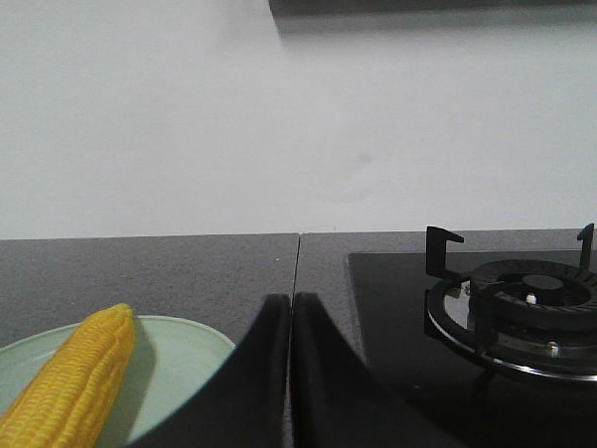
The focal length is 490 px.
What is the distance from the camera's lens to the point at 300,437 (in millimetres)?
88

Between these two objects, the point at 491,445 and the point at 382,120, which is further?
the point at 382,120

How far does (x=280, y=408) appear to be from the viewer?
0.241 feet

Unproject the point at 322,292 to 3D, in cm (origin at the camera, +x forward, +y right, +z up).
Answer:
(48.5, 2.4, -6.7)

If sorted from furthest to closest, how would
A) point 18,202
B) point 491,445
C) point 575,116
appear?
point 18,202 > point 575,116 > point 491,445

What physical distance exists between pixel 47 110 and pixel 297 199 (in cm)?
35.0

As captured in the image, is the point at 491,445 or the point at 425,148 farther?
the point at 425,148

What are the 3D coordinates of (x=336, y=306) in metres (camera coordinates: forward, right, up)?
(0.457, 0.035, -0.076)

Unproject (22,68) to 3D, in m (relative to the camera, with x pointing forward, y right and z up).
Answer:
(0.633, -0.356, 0.202)

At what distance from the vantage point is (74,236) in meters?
0.679

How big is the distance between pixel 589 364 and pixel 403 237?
33.4cm

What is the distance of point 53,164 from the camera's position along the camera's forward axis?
66.7 cm

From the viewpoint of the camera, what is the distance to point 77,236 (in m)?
0.679

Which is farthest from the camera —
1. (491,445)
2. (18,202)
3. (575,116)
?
(18,202)

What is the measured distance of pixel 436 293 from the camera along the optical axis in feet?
1.458

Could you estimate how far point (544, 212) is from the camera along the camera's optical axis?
2.129 feet

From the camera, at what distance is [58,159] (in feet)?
2.180

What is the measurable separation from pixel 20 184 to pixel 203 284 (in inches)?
13.65

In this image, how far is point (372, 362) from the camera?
1.192ft

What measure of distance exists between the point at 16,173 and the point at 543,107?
0.694 meters

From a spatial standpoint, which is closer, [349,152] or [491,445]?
[491,445]

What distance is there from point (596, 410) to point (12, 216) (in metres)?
0.701

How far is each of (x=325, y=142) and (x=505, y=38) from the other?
0.249m
